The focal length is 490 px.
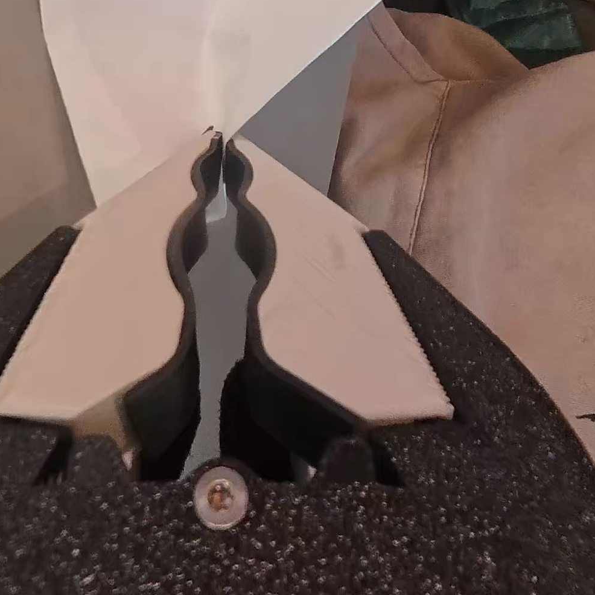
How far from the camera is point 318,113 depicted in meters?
0.223

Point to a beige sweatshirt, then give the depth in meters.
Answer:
(591, 237), 0.271 meters

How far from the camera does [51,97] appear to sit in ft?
0.380

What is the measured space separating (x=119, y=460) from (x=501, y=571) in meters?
0.041

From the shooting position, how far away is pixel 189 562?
0.053 meters

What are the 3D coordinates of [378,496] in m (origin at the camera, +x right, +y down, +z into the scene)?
(0.008, 0.020, 0.060)

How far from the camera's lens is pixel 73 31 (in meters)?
0.116

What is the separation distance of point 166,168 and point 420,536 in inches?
3.36

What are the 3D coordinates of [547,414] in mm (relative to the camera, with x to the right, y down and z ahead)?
(32, 14, 75)

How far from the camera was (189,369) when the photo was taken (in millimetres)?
76

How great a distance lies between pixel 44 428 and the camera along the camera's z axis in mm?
64

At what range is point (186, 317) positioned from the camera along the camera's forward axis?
3.11 inches

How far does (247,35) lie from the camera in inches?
5.52
